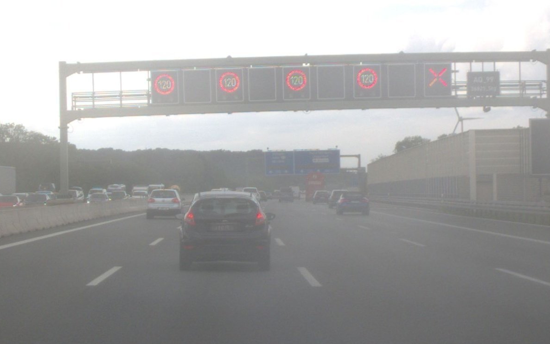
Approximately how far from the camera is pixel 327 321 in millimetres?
18430

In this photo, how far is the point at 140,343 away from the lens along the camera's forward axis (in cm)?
1550

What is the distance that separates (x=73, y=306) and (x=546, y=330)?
615 centimetres

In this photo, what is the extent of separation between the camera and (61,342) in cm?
1550

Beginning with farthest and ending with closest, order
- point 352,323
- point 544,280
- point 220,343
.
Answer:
point 544,280 > point 352,323 > point 220,343

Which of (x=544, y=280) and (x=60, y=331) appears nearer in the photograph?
(x=60, y=331)

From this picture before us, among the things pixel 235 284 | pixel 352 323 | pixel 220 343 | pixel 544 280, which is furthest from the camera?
pixel 544 280

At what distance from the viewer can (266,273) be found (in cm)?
2793

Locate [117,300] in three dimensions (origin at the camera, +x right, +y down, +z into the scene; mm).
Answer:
(-2130, 1710, 21344)

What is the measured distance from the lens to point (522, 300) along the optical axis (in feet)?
71.5

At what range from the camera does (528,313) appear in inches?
773

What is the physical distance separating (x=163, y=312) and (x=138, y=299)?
208 cm

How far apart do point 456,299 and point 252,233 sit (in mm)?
6089

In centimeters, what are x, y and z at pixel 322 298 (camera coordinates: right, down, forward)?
(67, 177, 2236)

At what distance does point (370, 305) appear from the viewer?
20722mm

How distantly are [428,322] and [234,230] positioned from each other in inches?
366

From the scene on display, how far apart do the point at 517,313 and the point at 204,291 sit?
5.48 metres

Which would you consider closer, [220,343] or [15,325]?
[220,343]

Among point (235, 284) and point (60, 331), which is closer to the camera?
point (60, 331)

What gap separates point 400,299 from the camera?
71.8ft

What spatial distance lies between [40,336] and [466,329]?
182 inches

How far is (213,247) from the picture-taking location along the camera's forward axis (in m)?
27.1

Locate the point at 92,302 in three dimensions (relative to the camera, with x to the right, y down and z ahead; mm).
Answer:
(-2440, 1725, 21106)
